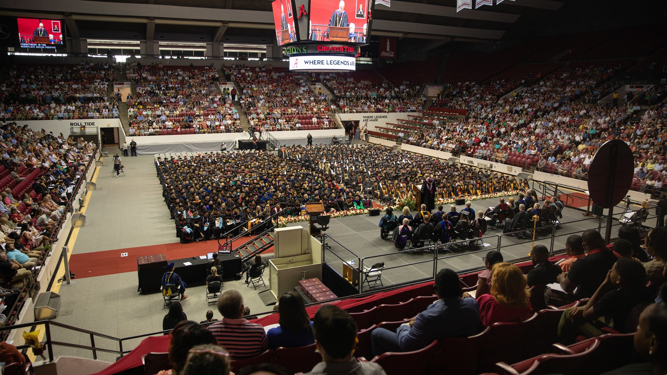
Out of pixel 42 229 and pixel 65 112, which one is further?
pixel 65 112

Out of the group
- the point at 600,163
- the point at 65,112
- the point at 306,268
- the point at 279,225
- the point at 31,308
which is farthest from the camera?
the point at 65,112

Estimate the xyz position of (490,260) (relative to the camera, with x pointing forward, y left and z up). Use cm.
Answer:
(507, -184, -86)

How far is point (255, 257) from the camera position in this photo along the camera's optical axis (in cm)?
1261

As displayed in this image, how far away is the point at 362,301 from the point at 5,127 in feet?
83.4

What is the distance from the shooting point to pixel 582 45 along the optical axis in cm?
3681

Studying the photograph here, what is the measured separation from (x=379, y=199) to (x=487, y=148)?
13.2m

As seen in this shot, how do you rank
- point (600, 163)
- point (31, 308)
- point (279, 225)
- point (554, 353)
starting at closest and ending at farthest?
point (554, 353)
point (600, 163)
point (31, 308)
point (279, 225)

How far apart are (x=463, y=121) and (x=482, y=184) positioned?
1658 centimetres

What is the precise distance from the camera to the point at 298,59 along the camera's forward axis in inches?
840

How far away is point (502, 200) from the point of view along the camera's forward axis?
533 inches

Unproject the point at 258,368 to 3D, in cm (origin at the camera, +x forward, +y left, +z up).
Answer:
(220, 38, -93)

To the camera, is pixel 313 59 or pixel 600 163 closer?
pixel 600 163

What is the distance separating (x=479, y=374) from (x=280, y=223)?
11563 mm

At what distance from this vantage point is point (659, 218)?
1083 cm

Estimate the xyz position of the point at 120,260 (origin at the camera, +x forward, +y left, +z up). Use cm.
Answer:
(1375, 680, -234)

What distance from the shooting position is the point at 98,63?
38688mm

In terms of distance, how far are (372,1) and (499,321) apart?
19272 millimetres

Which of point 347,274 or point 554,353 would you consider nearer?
point 554,353

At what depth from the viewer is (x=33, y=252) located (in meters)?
10.6

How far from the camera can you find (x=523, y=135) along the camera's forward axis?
29609mm

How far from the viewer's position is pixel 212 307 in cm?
1116

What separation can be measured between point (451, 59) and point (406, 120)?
11380 mm
